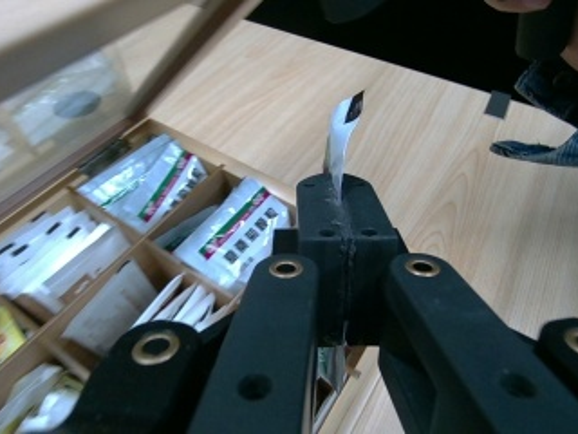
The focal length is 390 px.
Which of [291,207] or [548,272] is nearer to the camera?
[291,207]

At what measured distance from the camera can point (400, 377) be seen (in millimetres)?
77

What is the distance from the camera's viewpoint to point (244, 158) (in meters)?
0.375

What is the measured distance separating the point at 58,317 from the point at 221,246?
8.8 centimetres

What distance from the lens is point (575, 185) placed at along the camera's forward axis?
34.3 cm

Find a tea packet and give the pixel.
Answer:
(340, 143)

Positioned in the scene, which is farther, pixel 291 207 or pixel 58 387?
pixel 291 207

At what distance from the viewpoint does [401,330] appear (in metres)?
0.077

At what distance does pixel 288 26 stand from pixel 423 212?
376mm

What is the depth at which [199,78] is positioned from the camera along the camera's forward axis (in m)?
0.457

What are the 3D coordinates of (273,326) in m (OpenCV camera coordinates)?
(-0.002, 0.017, 0.063)

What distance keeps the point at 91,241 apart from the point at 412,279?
219 millimetres

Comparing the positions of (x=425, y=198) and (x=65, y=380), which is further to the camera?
(x=425, y=198)

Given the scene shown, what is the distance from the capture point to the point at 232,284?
217 mm

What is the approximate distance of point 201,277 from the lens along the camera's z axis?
21.2 centimetres

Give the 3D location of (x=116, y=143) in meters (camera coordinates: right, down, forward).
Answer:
(-0.121, -0.051, 0.279)

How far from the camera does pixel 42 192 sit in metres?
0.252

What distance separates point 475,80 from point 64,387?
55.3 centimetres
